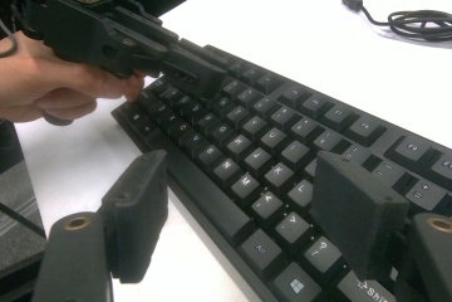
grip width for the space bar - 2 centimeters
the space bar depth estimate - 16 centimeters
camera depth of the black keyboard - 19 centimeters
